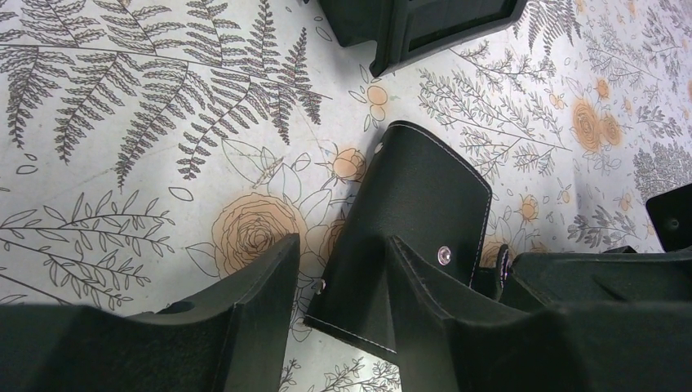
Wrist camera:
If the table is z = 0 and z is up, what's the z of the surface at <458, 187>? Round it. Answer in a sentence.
It's 0.02 m up.
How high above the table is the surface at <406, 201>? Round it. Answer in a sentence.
It's 0.02 m up.
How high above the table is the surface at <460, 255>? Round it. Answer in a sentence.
It's 0.02 m up.
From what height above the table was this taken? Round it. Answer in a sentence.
The camera is at 0.15 m.
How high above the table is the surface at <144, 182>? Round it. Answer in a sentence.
It's 0.00 m up.
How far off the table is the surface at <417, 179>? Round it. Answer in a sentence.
It's 0.02 m up.
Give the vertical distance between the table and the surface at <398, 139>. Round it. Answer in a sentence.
Its height is 0.02 m.
